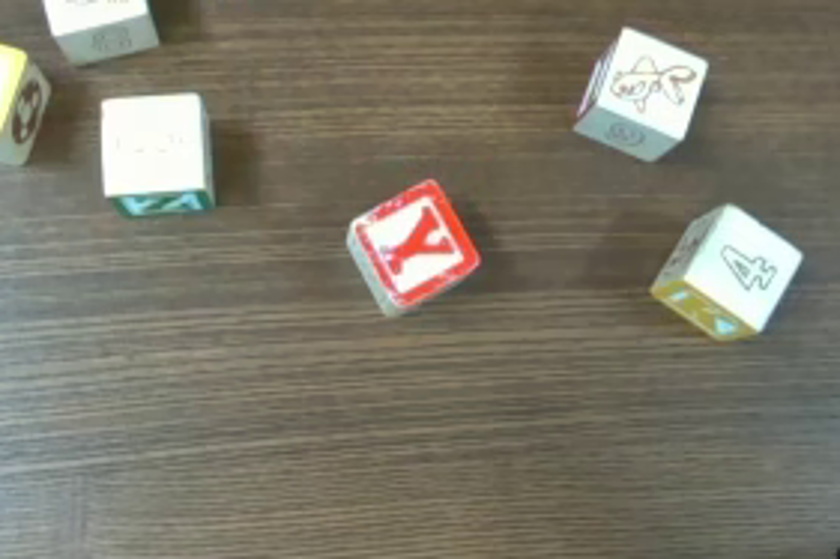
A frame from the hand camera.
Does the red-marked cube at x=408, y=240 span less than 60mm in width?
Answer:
Yes
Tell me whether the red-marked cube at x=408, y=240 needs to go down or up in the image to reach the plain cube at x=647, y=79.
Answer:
Up
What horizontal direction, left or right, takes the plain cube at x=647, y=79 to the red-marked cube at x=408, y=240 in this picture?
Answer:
Left
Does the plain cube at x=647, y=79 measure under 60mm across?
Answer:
Yes
